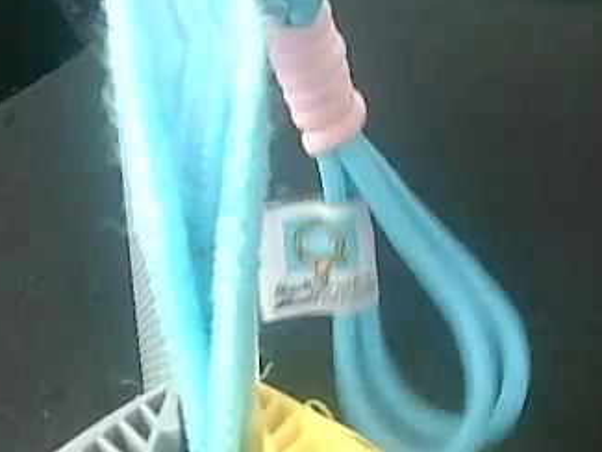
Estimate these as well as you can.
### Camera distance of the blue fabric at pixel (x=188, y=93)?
Roughly 130 millimeters

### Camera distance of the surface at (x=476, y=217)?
Roughly 353 millimeters

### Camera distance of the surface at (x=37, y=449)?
Roughly 337 millimeters

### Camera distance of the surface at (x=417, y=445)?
Roughly 285 millimeters

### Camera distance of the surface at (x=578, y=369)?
Roughly 299 millimeters

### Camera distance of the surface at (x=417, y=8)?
Roughly 453 millimeters

